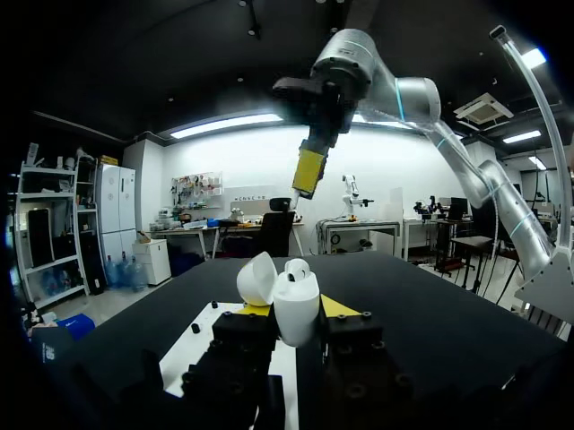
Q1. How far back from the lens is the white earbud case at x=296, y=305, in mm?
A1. 98 mm or so.

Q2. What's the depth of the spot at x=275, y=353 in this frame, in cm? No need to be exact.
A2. About 18 cm.

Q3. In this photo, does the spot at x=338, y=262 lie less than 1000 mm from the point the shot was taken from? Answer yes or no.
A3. yes

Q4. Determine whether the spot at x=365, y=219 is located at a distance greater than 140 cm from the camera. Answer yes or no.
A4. yes

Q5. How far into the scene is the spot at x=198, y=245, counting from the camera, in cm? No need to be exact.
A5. It's about 288 cm away.

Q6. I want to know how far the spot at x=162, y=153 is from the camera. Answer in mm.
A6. I'd say 3050 mm.

